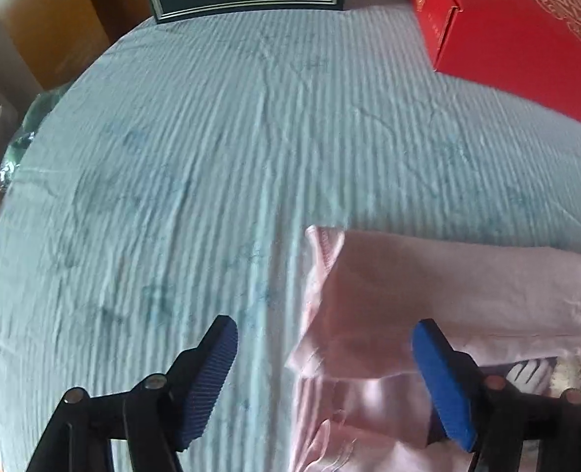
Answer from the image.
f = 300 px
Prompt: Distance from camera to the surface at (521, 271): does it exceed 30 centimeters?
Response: no

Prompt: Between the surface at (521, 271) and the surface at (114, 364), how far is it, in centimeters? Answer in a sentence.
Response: That's roughly 34 centimeters.

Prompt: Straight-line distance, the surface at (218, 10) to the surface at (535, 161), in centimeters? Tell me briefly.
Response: approx 48 centimeters

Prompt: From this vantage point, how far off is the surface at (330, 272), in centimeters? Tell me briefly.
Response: Close to 20 centimeters.

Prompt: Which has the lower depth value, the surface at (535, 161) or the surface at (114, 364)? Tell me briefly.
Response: The surface at (114, 364), I think.

